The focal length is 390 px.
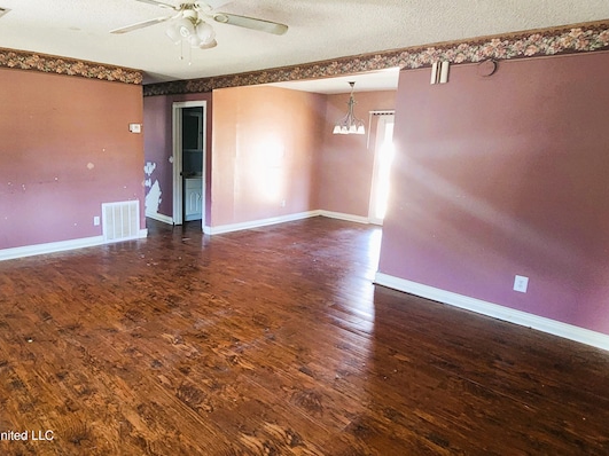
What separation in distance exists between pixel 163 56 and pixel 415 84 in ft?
8.66

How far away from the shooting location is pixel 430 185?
3.60m

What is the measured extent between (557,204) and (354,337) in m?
1.87

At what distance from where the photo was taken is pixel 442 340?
2909 millimetres

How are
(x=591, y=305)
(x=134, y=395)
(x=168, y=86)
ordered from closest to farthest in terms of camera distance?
(x=134, y=395), (x=591, y=305), (x=168, y=86)

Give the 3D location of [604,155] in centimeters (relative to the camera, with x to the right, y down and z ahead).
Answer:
(216, -52, 271)

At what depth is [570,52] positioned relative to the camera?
2.75m

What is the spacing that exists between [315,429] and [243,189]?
481cm

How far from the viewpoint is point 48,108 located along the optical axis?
183 inches

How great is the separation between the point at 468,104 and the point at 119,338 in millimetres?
3290

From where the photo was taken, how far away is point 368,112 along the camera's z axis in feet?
22.5

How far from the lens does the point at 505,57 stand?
3045mm

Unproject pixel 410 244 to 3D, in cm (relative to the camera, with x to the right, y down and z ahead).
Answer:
(104, 16, 380)

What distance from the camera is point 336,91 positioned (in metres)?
6.91

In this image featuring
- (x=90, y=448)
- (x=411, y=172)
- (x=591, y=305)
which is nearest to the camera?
(x=90, y=448)

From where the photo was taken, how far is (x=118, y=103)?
520cm

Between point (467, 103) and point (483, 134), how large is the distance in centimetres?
31

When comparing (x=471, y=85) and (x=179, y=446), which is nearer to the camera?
(x=179, y=446)

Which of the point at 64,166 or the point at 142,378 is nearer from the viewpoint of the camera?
the point at 142,378

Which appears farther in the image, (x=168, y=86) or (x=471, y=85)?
(x=168, y=86)

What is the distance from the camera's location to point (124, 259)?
465 centimetres

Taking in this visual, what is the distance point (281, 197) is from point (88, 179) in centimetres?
300

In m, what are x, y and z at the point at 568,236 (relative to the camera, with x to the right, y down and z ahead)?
(2.03, 0.07, 2.91)
